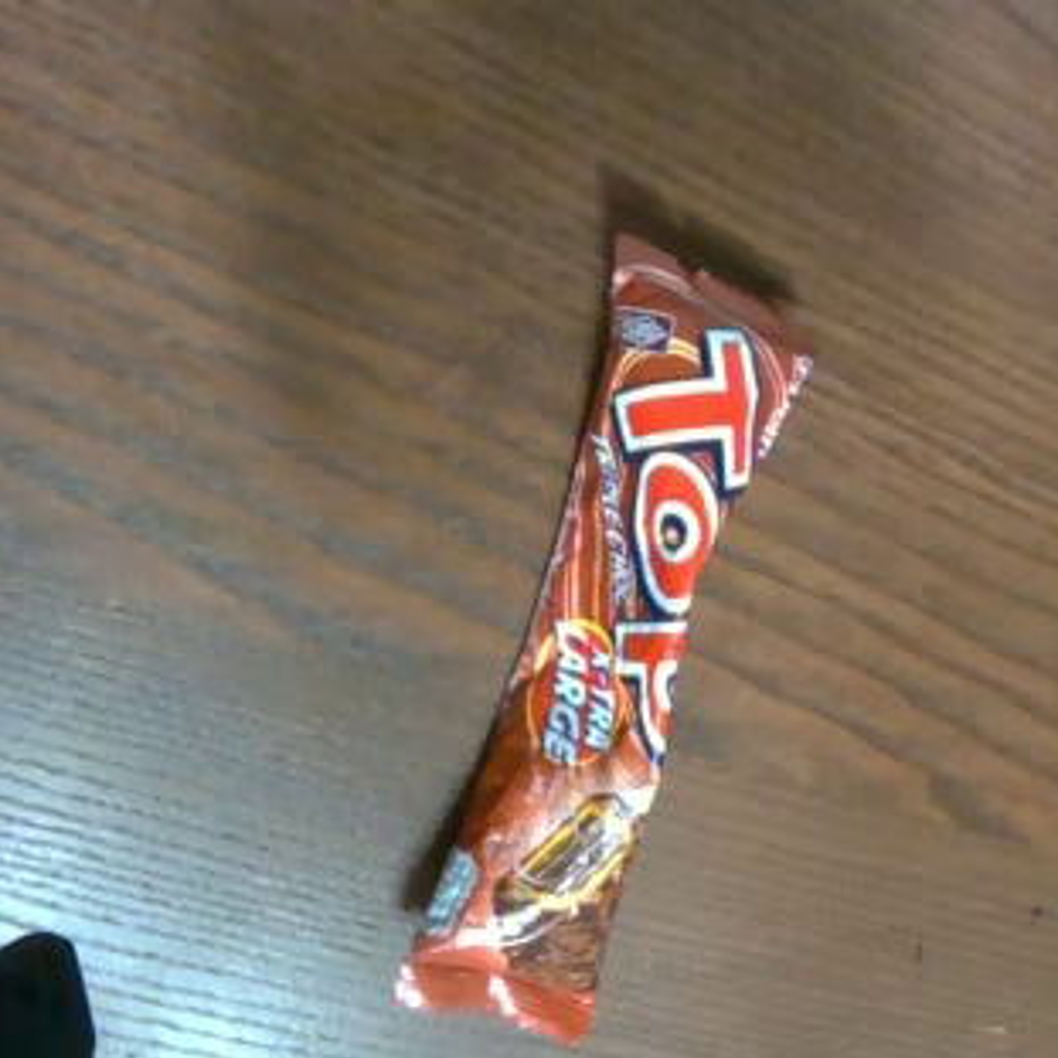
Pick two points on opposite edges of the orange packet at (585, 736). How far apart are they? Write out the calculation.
Actual size ~ 17.0 cm
Opposite edges: (502, 1016), (720, 282)
Size in pixels = sqrt((720 - 502)**2 + (1016 - 282)**2) = 766 px
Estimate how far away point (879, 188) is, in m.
0.27
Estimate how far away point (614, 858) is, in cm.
24.4
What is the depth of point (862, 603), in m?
0.28
